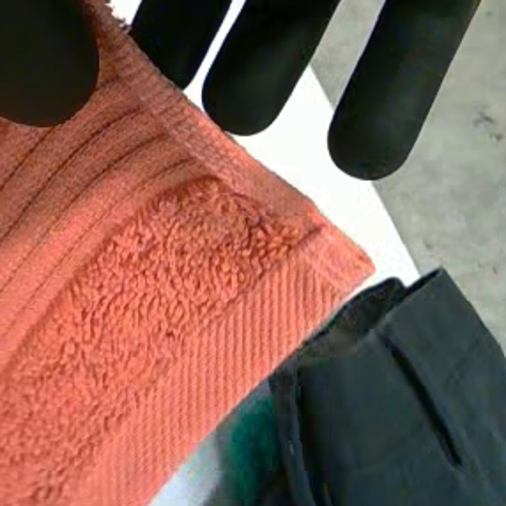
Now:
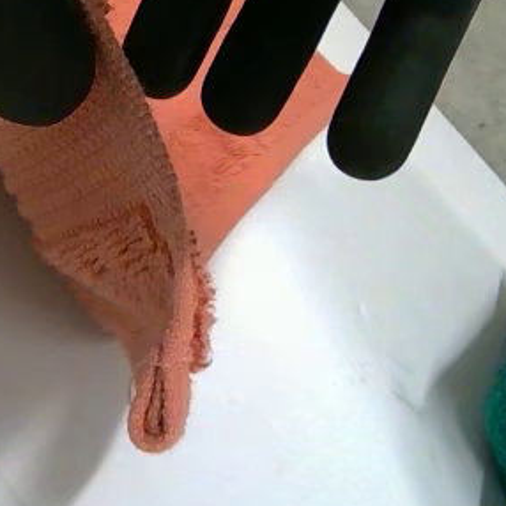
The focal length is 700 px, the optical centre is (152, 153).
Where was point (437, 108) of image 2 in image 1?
hidden
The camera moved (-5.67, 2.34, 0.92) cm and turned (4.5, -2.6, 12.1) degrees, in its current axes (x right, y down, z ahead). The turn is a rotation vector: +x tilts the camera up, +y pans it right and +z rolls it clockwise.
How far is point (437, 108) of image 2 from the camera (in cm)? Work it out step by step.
In image 1: hidden, so can't triangulate
Estimated depth ≈ 59.9 cm
